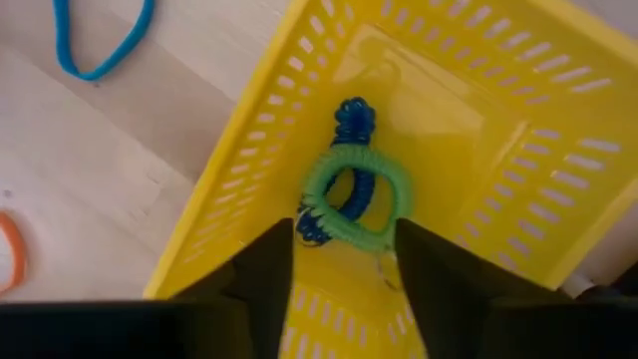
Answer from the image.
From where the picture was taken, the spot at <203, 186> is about 10.3 cm away.
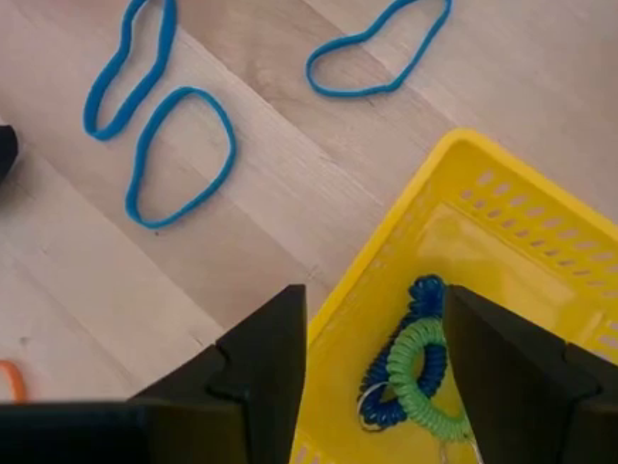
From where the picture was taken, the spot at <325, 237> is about 21.0 cm away.
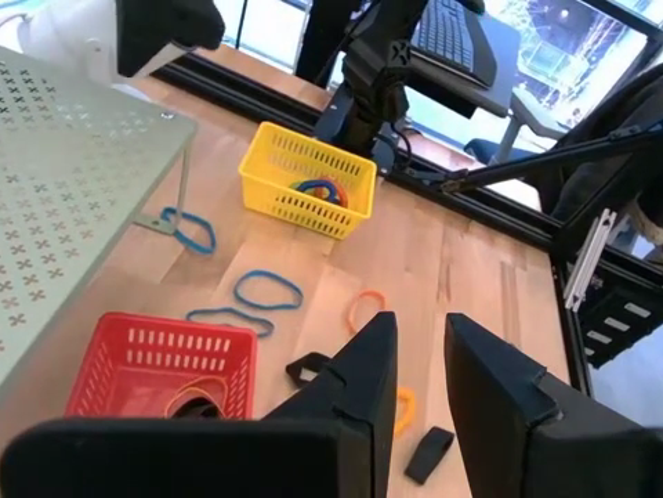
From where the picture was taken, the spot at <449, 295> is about 54.5 cm away.
